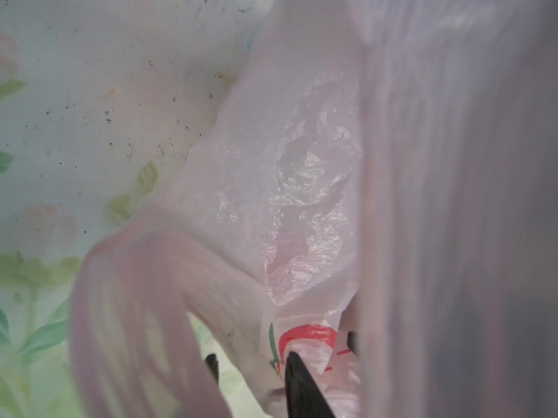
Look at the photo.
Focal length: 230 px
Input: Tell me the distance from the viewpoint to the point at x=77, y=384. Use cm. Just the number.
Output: 14.7
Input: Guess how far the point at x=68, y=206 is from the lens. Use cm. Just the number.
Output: 16.7
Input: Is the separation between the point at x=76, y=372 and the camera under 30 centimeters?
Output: Yes.
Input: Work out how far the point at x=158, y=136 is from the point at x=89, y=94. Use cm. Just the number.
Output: 6.1
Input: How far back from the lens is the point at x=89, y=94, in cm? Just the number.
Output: 18.8
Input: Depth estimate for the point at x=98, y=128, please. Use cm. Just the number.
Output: 18.6
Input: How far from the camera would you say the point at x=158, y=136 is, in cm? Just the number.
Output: 20.9
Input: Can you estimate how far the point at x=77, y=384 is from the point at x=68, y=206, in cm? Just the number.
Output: 12.5
